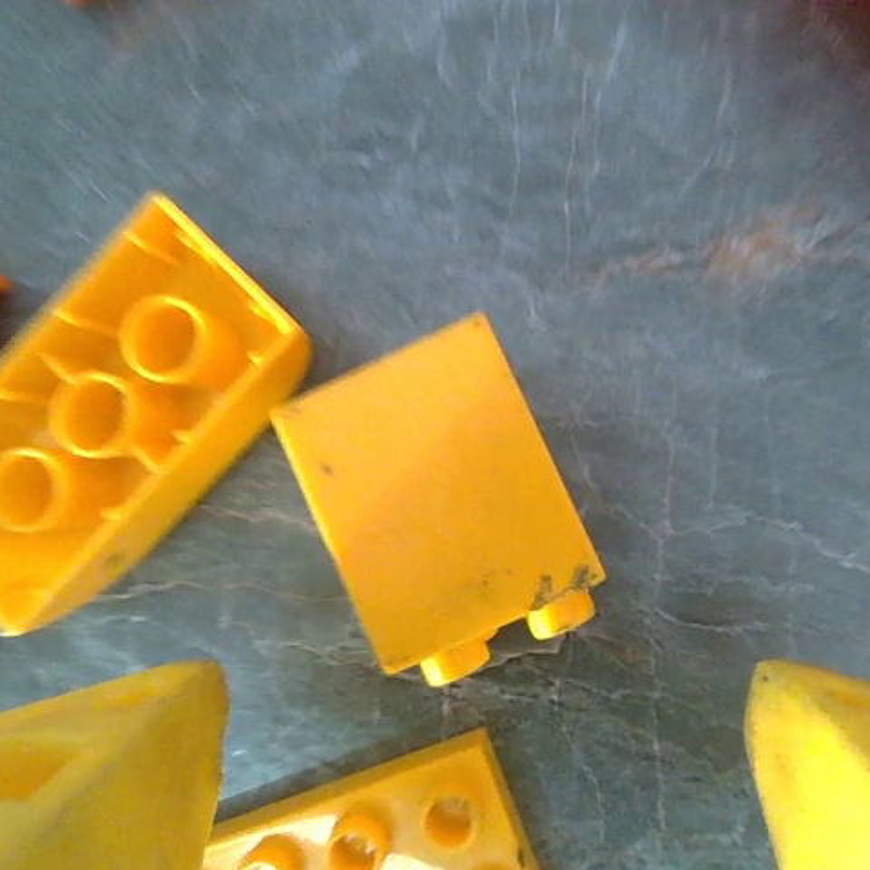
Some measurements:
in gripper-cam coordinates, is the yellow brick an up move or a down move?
up

